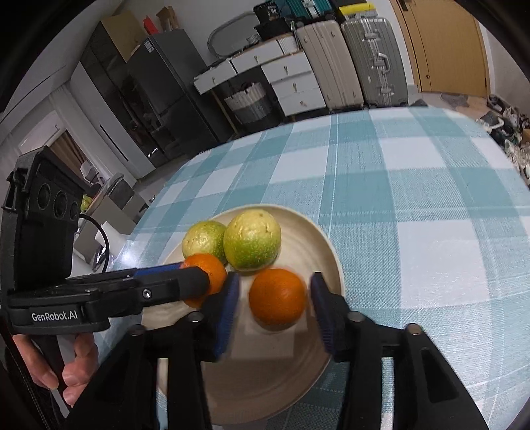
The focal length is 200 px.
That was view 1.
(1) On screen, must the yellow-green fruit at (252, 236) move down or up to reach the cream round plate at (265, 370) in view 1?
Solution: down
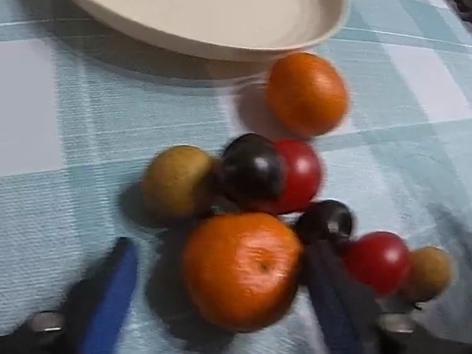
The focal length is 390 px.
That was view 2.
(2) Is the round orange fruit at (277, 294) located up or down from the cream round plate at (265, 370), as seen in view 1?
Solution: up
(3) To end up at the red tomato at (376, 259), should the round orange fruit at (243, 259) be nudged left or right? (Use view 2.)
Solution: right
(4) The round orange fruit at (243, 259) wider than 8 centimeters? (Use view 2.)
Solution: No
